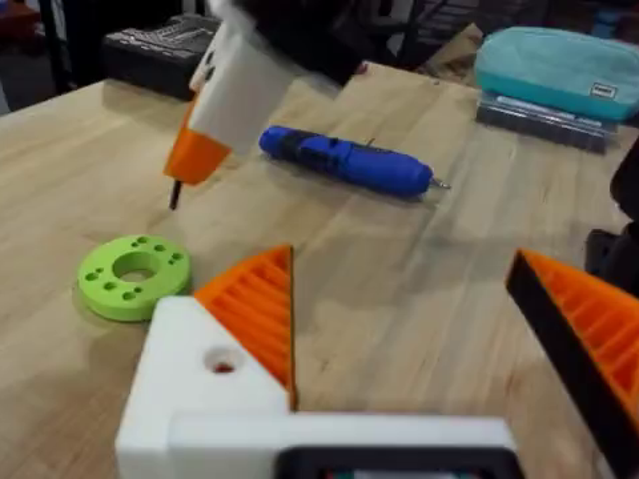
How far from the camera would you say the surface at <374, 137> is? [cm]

68.6 cm.

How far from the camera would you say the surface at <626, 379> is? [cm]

12.9 cm.

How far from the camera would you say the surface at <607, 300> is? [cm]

14.9 cm.

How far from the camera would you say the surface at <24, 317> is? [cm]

35.3 cm.

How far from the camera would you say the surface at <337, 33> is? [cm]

22.4 cm.

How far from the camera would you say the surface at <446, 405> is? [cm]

34.6 cm.

